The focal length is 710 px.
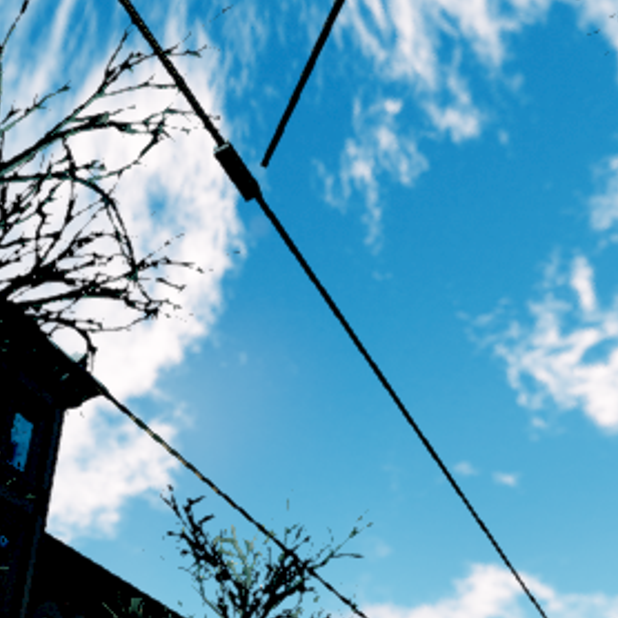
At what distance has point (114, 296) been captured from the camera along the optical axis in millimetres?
8253

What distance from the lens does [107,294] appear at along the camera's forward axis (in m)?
8.18

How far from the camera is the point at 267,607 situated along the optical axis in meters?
12.6

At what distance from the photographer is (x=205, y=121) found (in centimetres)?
260

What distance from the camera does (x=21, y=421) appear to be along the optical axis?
1537 centimetres

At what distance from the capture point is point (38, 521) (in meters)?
14.4

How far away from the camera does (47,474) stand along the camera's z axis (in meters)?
15.3
